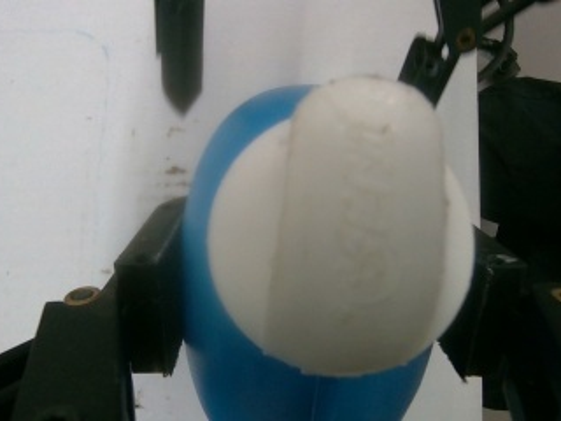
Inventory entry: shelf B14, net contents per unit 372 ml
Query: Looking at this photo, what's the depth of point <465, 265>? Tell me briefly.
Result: Roughly 6.8cm from the viewpoint.
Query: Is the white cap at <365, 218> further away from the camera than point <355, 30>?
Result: No
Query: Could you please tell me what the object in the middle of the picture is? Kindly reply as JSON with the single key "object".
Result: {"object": "bottle"}
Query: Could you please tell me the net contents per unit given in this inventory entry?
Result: The net contents per unit are 372 ml.
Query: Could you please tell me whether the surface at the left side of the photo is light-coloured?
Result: Yes, it is.
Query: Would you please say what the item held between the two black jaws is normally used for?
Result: Holding and dispensing liquid
